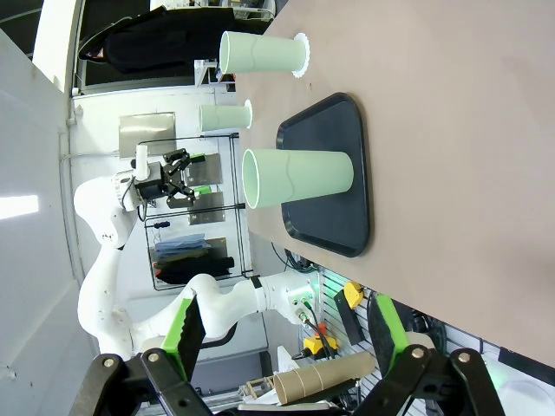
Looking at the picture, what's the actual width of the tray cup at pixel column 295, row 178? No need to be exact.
It measures about 7 cm.
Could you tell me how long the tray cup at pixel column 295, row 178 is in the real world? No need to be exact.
I make the tray cup at pixel column 295, row 178 about 17 cm.
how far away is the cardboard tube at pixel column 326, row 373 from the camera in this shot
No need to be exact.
Close to 67 cm.
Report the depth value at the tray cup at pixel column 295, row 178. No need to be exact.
Estimated at 44 cm.
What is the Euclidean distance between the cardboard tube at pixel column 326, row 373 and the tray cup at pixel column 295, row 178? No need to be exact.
About 49 cm, straight-line.
